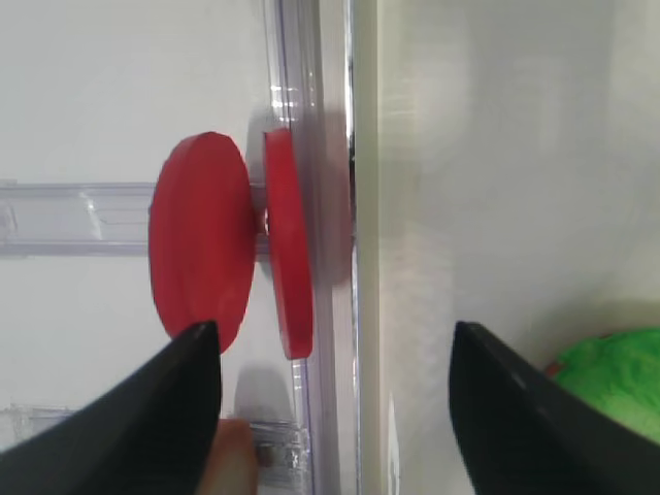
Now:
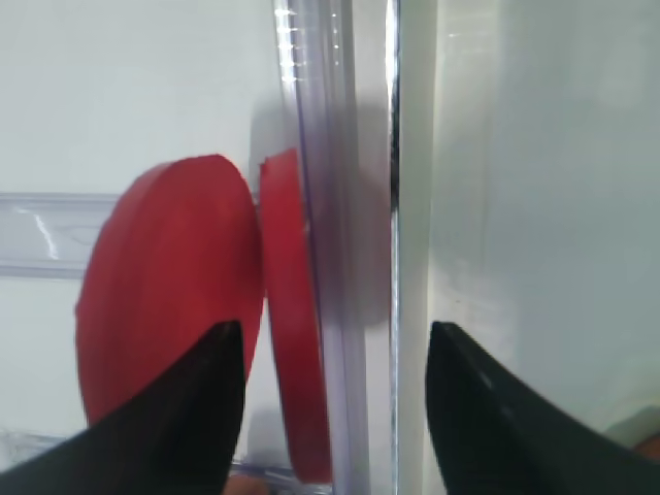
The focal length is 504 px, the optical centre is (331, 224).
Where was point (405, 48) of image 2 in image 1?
[357, 72]
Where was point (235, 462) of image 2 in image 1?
[223, 417]
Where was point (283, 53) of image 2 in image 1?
[272, 75]
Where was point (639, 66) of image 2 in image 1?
[510, 84]
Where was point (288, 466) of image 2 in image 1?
[269, 419]
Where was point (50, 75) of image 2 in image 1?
[95, 91]
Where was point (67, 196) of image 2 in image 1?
[98, 186]
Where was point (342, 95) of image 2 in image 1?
[315, 103]
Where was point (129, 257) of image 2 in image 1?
[177, 187]
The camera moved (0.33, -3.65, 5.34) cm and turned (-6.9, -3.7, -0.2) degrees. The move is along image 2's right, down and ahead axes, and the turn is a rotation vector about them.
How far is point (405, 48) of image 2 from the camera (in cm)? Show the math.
Same point in image 1: (357, 72)
Lens distortion: small
Corrected for the turn = (357, 72) rotated by (6.9, 3.7, 0.2) degrees = (392, 2)
Shift in y = 2 − 48 = -46 px
Pixels from centre = 2 − 224 = -222 px
Depth = (focal length × move down − pixels from centre × move ahead) / shift = (504 × (-3.65) − (-222) × 5.34) / (-46) = (-1839.6 − (-1185.48)) / (-46) = -654.12 / (-46) = 14.2 cm
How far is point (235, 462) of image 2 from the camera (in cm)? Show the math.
Same point in image 1: (223, 417)
Lens distortion: small
Corrected for the turn = (223, 417) rotated by (6.9, 3.7, 0.2) degrees = (259, 348)
Shift in y = 348 − 462 = -114 px
Pixels from centre = 348 − 224 = 124 px
Depth = (focal length × move down − pixels from centre × move ahead) / shift = (504 × (-3.65) − 124 × 5.34) / (-114) = (-1839.6 − 662.16) / (-114) = -2501.76 / (-114) = 21.9 cm
